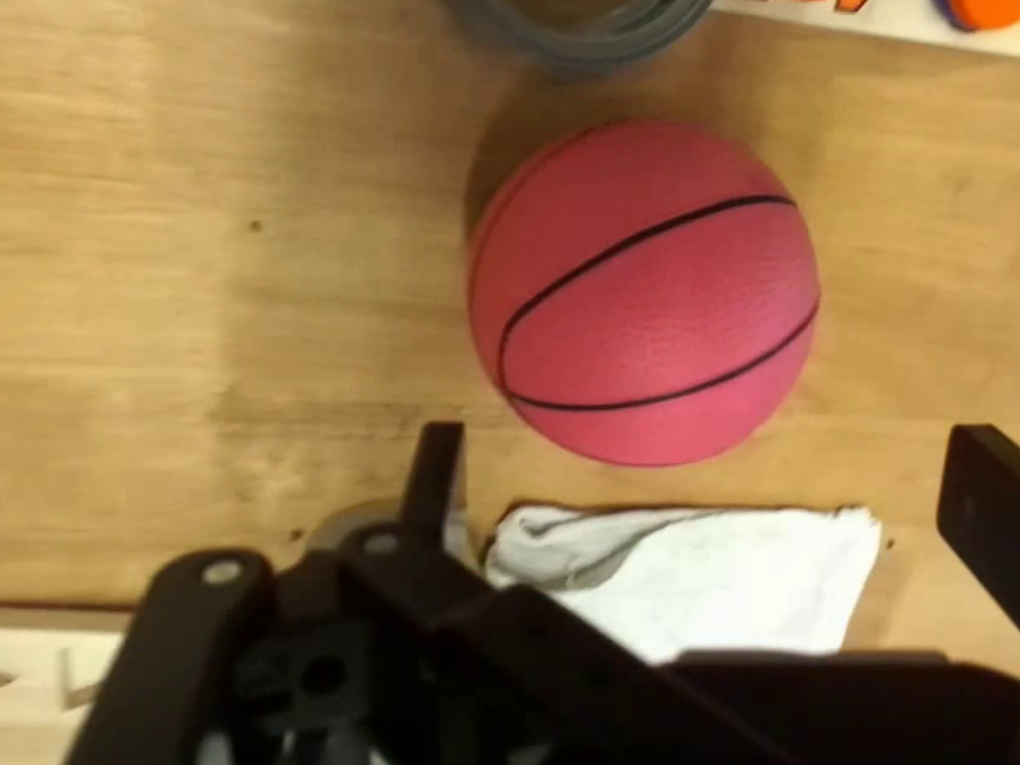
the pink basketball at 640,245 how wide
0.110 meters
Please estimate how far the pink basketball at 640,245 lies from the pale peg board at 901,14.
0.158 meters
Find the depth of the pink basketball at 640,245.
0.260 meters
